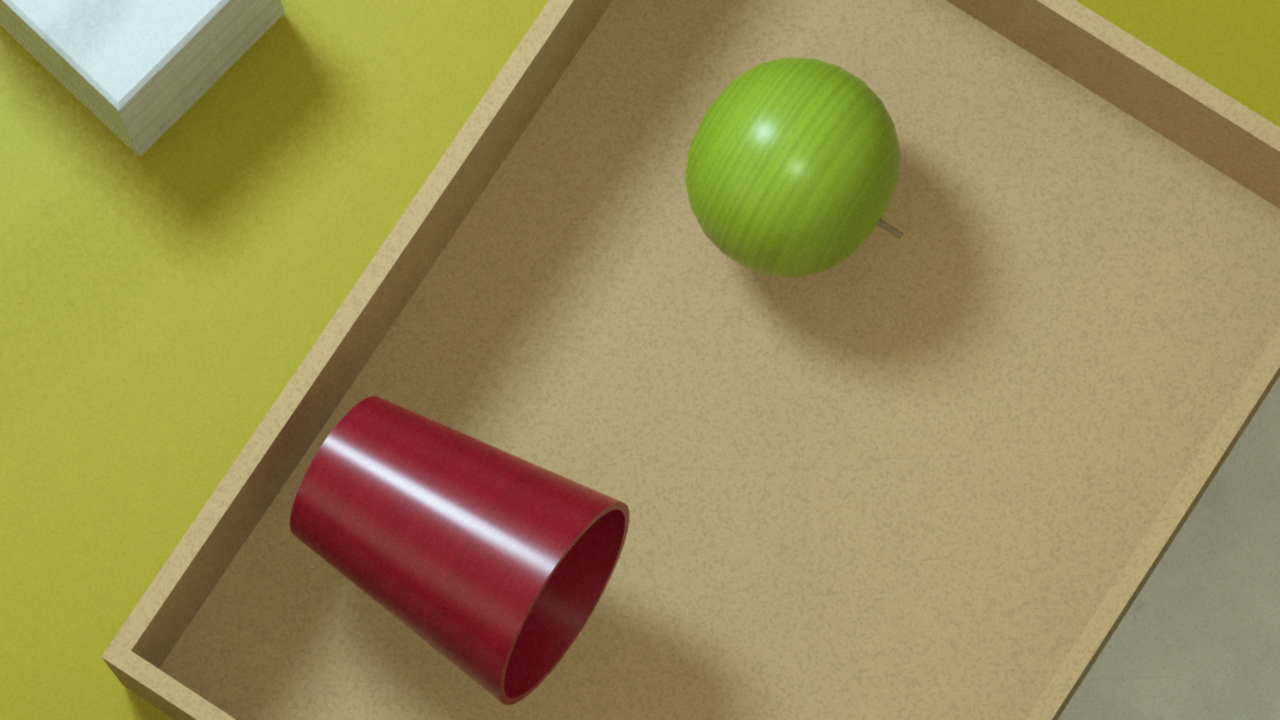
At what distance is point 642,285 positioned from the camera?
2.05 meters

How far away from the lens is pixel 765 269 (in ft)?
6.57

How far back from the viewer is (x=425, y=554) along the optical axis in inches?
76.00

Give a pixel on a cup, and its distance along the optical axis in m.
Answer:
(461,541), 1.926 m

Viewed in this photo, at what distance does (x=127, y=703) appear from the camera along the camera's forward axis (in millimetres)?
2024

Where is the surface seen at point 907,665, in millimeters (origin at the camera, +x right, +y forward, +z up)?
(100, 2017, -114)

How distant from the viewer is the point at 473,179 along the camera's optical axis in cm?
202.4

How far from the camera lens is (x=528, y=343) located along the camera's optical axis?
204.5cm

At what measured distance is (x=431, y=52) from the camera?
2.07 m

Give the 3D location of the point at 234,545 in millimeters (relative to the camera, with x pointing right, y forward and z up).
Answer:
(-152, 2015, -69)

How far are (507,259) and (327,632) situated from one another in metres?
0.16

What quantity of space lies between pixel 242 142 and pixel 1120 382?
34.8 cm

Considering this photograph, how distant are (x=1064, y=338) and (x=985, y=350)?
0.03m

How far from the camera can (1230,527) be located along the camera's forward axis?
6.657 ft

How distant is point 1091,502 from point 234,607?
325 mm

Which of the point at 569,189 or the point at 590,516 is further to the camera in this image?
the point at 569,189
